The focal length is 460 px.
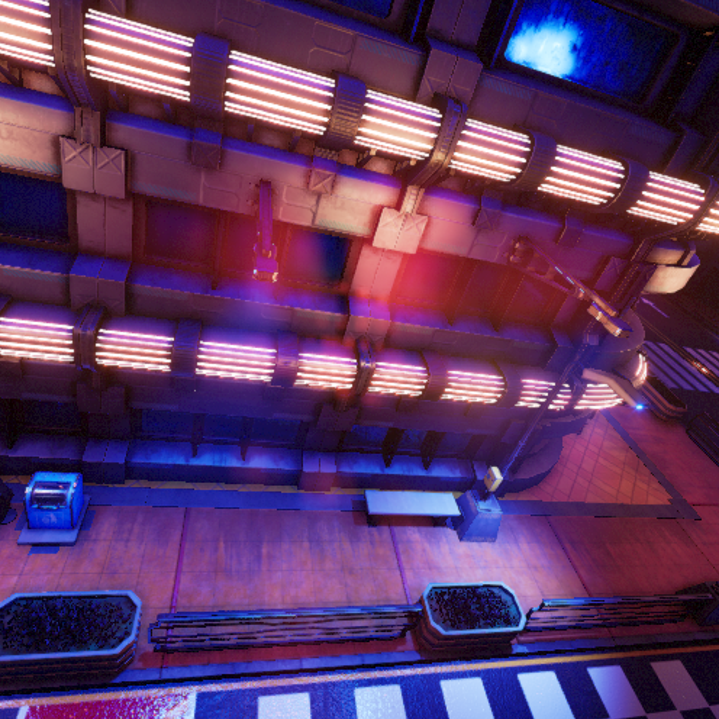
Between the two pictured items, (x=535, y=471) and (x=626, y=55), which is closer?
(x=626, y=55)

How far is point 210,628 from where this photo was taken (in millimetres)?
9213

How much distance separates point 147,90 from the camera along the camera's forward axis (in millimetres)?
6054

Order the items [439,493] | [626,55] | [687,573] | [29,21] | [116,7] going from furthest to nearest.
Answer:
1. [687,573]
2. [439,493]
3. [626,55]
4. [116,7]
5. [29,21]

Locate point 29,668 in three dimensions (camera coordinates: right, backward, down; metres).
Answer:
(-5.23, -7.59, 4.88)

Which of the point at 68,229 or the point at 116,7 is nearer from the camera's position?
the point at 116,7

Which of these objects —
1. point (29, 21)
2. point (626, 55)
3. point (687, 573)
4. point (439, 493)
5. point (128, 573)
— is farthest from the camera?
point (687, 573)

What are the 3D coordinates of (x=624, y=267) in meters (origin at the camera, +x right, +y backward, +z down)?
(5.51, -9.63, -1.95)

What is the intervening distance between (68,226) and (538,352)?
9957 mm

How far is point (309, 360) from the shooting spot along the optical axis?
29.5ft

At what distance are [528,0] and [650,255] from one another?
18.5ft

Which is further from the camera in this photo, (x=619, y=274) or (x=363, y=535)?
(x=363, y=535)

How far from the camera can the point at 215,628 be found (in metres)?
9.23

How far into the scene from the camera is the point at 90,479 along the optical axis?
1077 cm

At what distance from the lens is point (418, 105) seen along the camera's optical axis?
657 cm

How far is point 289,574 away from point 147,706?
10.8ft

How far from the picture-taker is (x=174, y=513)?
1084 centimetres

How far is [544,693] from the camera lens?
10.2 meters

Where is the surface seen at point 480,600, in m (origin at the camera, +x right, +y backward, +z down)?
(2.60, -10.31, 5.15)

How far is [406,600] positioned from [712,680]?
7.64 m

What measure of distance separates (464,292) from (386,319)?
1.77 metres

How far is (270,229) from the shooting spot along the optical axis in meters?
5.69

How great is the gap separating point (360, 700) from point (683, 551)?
11.0 meters
